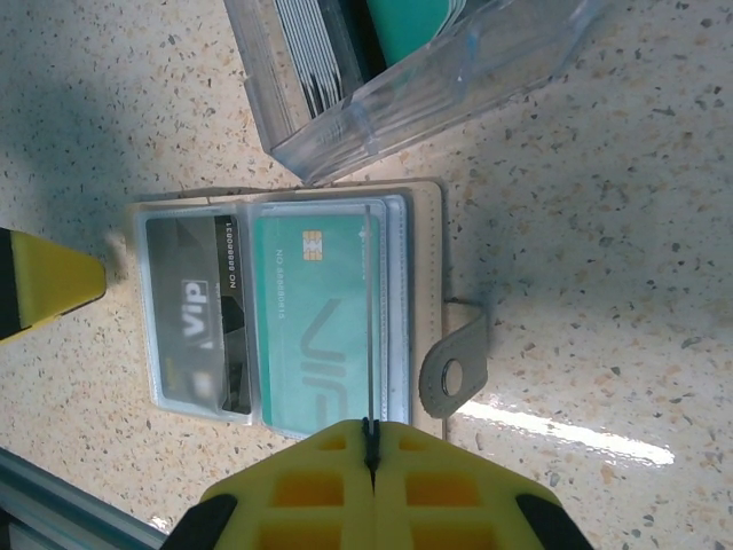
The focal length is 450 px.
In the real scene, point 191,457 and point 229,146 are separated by 156 mm, point to point.
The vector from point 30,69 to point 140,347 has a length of 165 mm.
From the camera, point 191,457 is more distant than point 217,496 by 166 mm.
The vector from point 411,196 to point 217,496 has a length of 118 mm.
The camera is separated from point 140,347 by 235 mm.
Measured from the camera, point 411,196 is 158 mm away.
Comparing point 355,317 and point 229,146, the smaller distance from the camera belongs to point 355,317.
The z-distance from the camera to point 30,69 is 244 mm.
